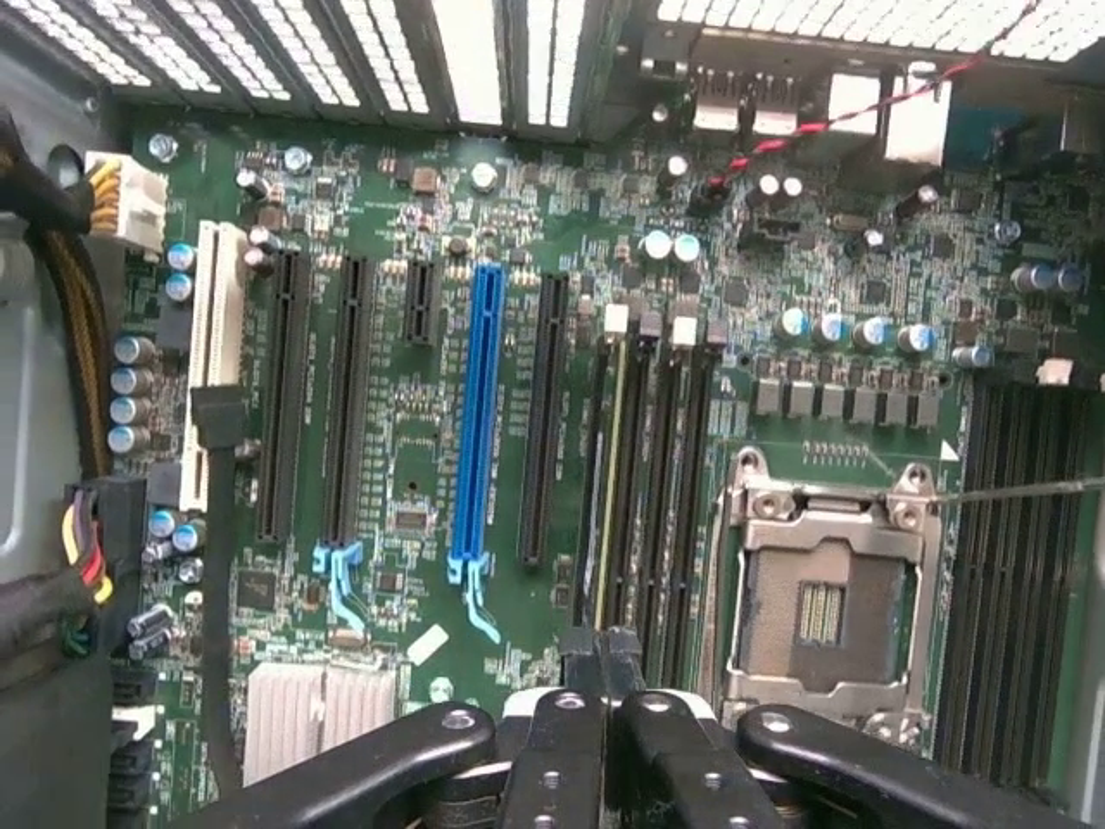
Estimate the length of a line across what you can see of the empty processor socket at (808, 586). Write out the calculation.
Actual size ≈ 6.6 cm
Endpoints: (738, 580), (934, 597)
Size in pixels = √((934 - 738)² + (597 - 580)²) = 197 px
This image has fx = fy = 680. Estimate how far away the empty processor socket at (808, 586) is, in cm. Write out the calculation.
Distance = focal length · actual size / size in pixels = 680 · 6.6 / 197 = 22.8 cm
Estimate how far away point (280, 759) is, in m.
0.209
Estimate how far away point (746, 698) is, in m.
0.218
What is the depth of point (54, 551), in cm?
20.1
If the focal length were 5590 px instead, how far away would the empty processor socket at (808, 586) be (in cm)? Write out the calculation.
Distance = focal length · actual size / size in pixels = 5590 · 6.6 / 197 = 187.3 cm
